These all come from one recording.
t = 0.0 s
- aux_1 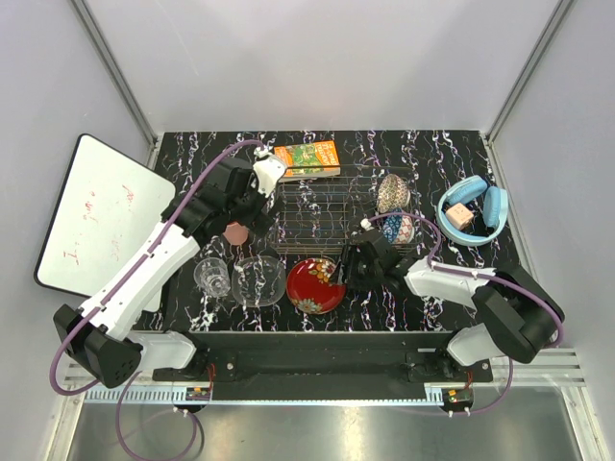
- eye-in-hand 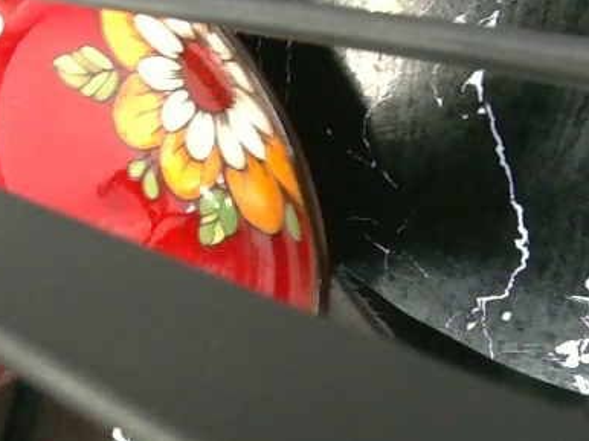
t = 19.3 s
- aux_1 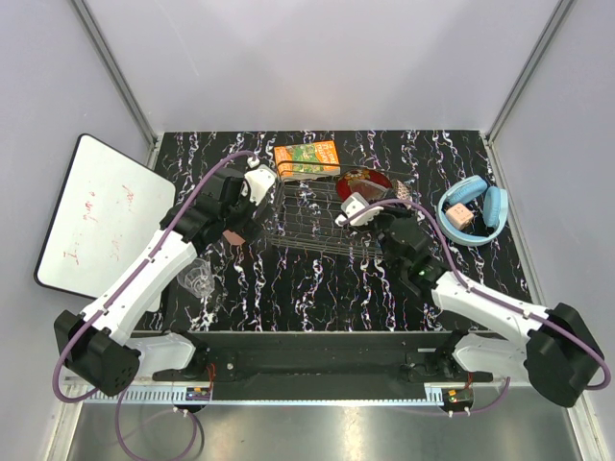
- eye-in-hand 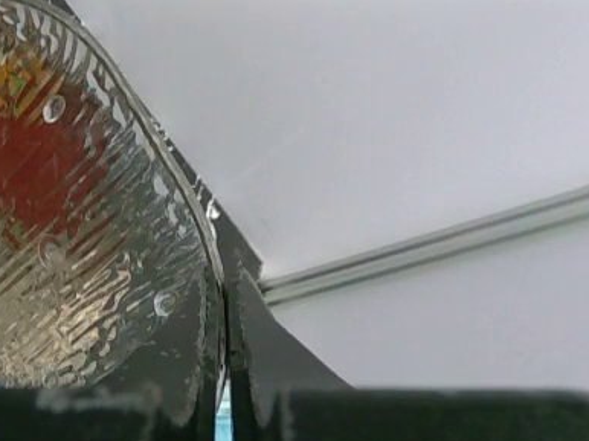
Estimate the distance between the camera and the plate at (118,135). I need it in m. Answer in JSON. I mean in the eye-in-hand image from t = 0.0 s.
{"result_m": 0.167}
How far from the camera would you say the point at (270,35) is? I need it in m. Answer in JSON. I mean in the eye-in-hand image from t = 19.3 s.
{"result_m": 0.576}
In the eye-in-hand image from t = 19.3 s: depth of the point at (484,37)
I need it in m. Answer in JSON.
{"result_m": 0.570}
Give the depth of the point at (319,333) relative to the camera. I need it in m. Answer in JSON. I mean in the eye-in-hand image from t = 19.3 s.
{"result_m": 0.734}
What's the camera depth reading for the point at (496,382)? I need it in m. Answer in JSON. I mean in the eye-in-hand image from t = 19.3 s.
{"result_m": 0.600}
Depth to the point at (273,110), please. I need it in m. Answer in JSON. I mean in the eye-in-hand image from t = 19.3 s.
{"result_m": 0.634}
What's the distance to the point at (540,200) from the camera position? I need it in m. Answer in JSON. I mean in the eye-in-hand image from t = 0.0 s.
{"result_m": 0.128}
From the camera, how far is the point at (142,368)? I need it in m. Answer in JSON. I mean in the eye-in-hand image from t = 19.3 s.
{"result_m": 0.082}
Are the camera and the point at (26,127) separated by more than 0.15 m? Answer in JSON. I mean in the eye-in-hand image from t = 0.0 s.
{"result": true}
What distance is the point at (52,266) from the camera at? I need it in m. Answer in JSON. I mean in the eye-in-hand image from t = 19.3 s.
{"result_m": 0.171}
